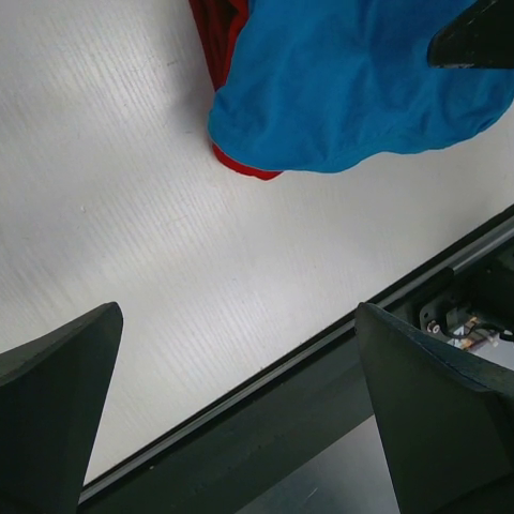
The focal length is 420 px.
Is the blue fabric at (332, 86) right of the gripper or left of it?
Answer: For the blue fabric at (332, 86), it's right.
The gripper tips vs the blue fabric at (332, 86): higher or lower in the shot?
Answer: The gripper tips are lower in the shot.
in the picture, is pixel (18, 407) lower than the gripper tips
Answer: Yep.
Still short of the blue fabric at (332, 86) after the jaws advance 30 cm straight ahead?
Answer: Nope.
